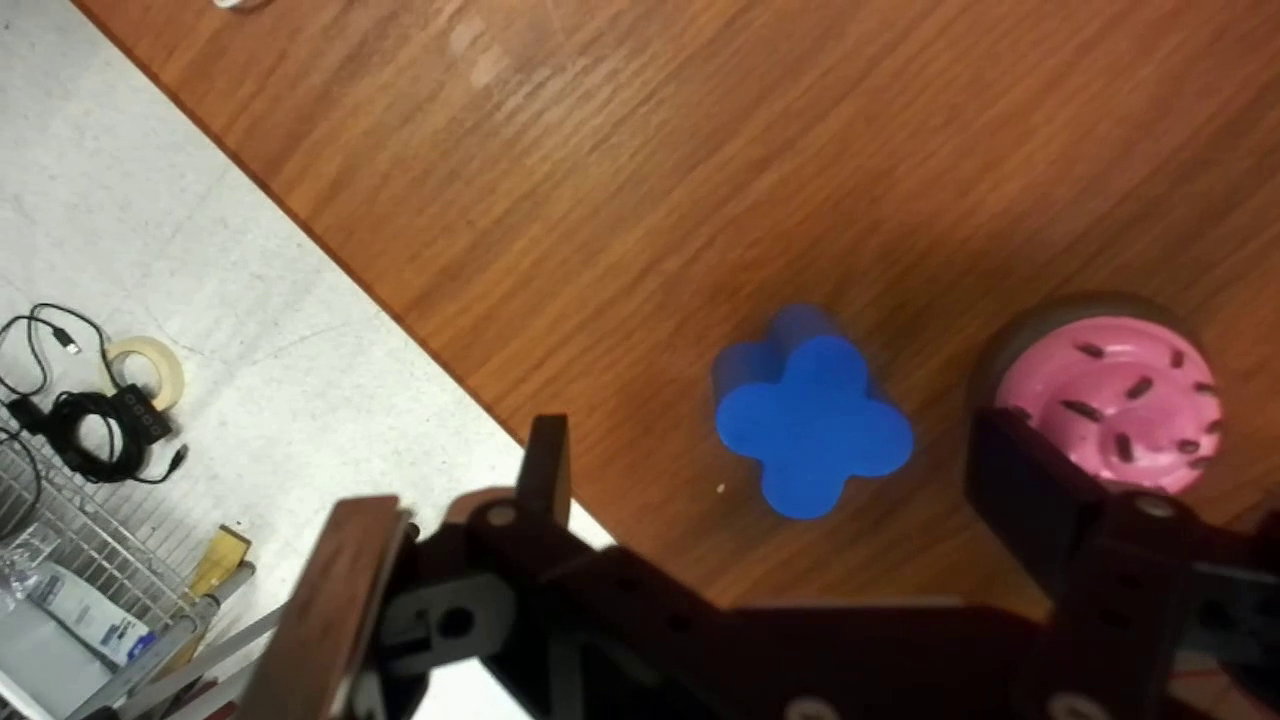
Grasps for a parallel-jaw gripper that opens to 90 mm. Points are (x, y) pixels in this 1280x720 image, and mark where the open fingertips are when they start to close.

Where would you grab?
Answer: [[707, 448], [896, 324]]

